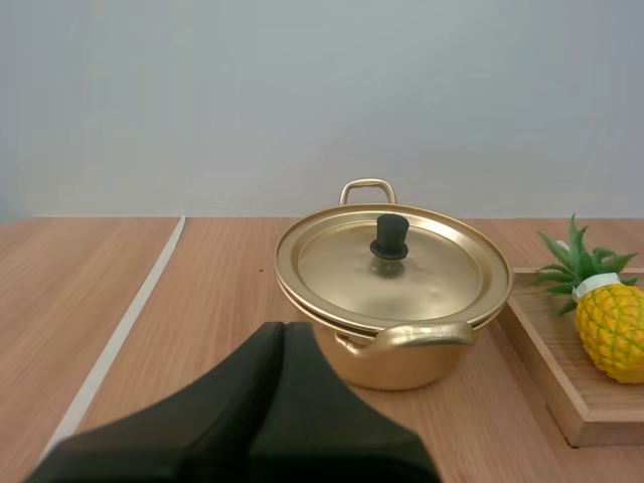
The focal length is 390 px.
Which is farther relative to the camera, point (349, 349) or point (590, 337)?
point (590, 337)

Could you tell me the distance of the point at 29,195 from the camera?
0.47m

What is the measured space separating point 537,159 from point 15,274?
22.99 inches

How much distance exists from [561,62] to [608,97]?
7.4cm

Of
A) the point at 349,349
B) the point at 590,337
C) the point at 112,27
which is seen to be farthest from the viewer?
the point at 112,27

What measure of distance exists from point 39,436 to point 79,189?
31.9cm

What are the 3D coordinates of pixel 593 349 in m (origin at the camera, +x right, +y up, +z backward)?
(0.184, -0.076, -0.269)

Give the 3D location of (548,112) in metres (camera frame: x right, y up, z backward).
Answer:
(0.250, 0.146, -0.442)

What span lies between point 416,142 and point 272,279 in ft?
0.75

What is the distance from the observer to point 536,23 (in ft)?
1.29

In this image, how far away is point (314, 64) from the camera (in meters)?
0.41

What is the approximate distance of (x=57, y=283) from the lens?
36.9cm

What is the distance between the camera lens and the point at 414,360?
238 millimetres

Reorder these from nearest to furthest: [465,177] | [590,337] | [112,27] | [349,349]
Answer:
[349,349] → [590,337] → [112,27] → [465,177]

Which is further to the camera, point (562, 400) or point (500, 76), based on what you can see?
point (500, 76)

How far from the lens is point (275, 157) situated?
1.503 feet

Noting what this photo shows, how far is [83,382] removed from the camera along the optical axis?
0.27 meters

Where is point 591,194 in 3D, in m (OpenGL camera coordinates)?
(0.338, 0.059, -0.500)

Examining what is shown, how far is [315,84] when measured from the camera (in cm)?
41.7

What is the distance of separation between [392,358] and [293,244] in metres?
0.12

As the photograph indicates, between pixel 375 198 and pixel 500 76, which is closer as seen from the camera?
pixel 500 76

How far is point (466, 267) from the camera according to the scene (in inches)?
11.06

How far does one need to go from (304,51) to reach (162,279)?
270mm
